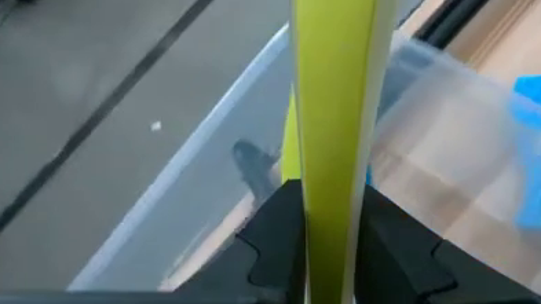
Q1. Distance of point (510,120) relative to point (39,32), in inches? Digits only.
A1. 99.0

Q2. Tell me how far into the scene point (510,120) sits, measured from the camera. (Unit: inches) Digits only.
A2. 12.1

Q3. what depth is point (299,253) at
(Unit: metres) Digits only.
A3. 0.075

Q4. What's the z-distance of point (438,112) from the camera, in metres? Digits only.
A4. 0.333

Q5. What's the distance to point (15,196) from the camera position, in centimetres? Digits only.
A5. 195.8

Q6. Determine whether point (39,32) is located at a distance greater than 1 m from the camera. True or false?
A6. True

